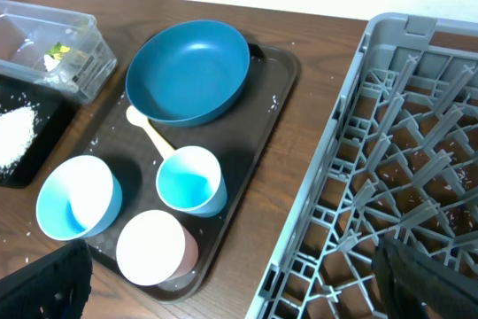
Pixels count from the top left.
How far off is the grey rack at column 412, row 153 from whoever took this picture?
Depth: 35 cm.
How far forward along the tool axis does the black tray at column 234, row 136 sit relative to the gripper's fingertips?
About 33 cm along the axis.
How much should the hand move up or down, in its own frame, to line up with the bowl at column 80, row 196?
The TCP, moving up or down in gripper coordinates to center on the bowl at column 80, row 196, needs to go 17 cm down.
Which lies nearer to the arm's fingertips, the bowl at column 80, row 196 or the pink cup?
Go with the pink cup.
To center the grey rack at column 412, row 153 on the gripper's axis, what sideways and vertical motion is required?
To center the grey rack at column 412, row 153 on the tool axis, the gripper moves 23 cm to the right and 7 cm down.
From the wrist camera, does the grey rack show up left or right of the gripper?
Right for the grey rack.
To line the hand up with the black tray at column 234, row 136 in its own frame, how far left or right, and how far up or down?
Shift 1 cm to the right and 8 cm down.
